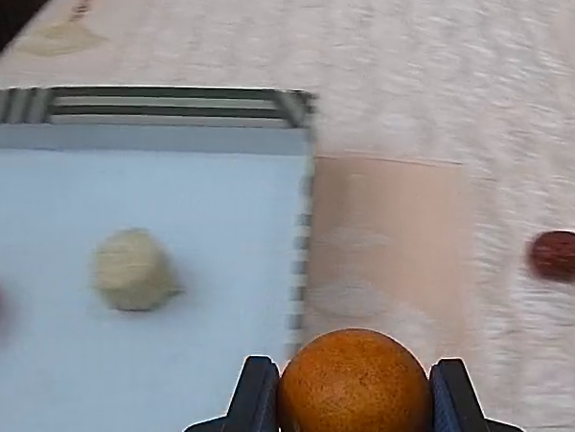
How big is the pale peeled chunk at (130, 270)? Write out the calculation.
True size ≈ 3.3 cm
Opposite edges: (108, 237), (156, 309)
Size in pixels = √((156 − 108)² + (309 − 237)²) = 87 px
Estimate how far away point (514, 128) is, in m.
0.300
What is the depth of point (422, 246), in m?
0.243
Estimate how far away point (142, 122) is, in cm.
25.7
